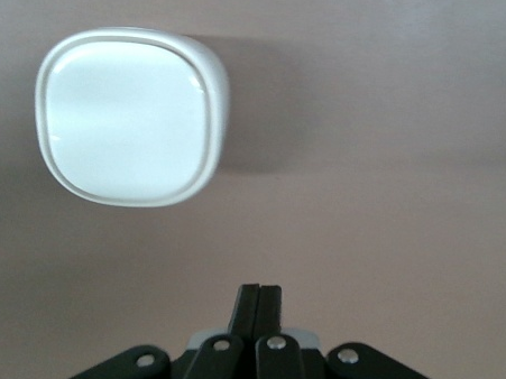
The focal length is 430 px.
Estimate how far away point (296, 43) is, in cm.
43.1
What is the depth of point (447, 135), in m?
0.47
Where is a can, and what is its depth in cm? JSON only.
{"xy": [132, 117], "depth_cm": 31.4}
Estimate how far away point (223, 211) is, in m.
0.48
